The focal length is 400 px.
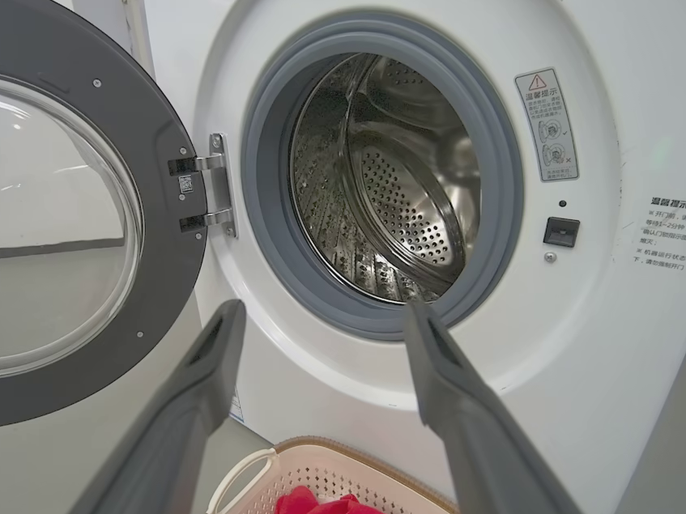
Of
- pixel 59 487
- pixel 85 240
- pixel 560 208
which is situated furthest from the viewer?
pixel 59 487

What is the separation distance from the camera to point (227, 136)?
0.518 metres

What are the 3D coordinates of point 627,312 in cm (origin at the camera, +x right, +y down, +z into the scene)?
(21.0, 4.2, 30.7)

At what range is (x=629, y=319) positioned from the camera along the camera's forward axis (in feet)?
1.009

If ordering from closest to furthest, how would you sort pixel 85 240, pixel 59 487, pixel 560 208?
pixel 560 208, pixel 85 240, pixel 59 487

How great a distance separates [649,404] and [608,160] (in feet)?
0.628

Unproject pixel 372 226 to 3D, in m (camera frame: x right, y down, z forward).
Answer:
(0.061, -0.066, 0.878)

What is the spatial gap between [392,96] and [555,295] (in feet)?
1.751

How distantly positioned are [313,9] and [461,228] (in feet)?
1.603

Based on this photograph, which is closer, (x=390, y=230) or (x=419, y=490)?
(x=419, y=490)

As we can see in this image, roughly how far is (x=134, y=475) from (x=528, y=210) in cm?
34.7

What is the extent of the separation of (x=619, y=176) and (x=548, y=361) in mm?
159

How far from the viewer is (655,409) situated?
31.3 centimetres

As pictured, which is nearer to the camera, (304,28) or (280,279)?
(304,28)

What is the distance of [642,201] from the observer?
0.282 meters

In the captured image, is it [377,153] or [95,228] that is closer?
[95,228]

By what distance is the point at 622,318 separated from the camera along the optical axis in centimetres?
31.0

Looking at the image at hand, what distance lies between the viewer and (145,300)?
19.47 inches

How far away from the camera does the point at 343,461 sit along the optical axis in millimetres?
532

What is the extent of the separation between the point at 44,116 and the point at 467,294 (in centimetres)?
45.4

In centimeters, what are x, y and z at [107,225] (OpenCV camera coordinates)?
(-27.3, -3.7, 44.1)

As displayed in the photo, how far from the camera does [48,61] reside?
38.2cm

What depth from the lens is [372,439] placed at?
514mm
